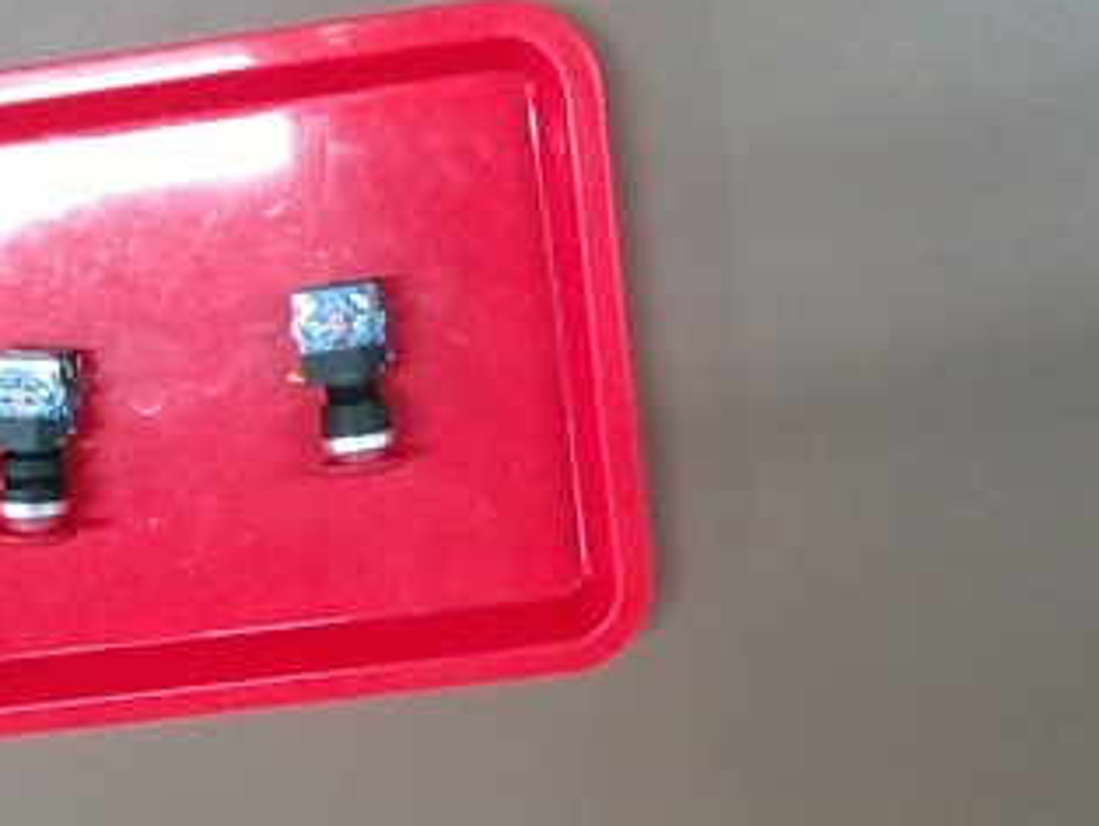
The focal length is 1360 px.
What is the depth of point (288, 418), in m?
0.563
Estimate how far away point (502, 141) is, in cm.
53.1
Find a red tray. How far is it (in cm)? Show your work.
Location: (134, 208)
Opposite edges: (159, 51), (238, 704)
Size in the image = √((238 - 159)² + (704 - 51)²) = 658 px
Physical size ≈ 25.9 cm
Depth = focal length · physical size / size in the image = 1360 · 25.9 / 658 = 53.5 cm
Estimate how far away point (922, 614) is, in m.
0.581
